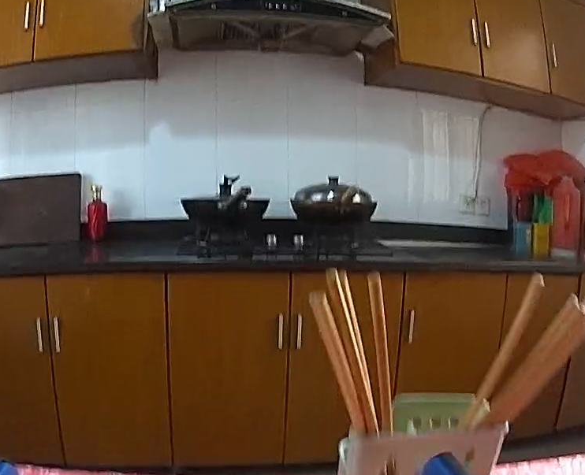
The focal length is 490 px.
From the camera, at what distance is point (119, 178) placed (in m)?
1.910

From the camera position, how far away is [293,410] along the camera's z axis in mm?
1512

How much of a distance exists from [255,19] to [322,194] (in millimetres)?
672

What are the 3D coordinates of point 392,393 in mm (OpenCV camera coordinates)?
(351, 518, 1575)

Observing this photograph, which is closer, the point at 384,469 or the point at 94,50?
the point at 384,469

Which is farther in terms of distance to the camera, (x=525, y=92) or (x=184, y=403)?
(x=525, y=92)

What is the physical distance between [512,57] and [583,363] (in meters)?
1.282

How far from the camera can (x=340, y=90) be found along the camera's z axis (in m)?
2.059

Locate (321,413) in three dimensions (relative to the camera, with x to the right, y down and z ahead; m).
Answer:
(0.104, 0.577, 1.530)

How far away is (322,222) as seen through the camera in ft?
5.668

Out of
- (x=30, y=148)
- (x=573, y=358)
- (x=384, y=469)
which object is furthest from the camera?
(x=30, y=148)

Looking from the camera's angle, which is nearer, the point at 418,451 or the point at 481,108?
the point at 418,451

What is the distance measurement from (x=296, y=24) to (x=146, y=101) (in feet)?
2.306

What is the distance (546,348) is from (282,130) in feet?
5.884

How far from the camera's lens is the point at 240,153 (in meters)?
1.994

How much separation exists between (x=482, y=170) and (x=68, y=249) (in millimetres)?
1843

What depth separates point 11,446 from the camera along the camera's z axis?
134.1 cm

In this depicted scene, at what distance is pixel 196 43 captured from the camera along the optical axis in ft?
6.079

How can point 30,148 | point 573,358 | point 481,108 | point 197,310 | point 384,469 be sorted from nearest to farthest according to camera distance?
point 384,469 → point 197,310 → point 573,358 → point 30,148 → point 481,108

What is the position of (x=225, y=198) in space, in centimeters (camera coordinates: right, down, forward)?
(-21.5, -13.0, 156.6)

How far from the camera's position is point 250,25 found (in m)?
1.675

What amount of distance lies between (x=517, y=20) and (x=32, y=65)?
6.351ft

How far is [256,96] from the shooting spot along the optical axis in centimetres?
199.5
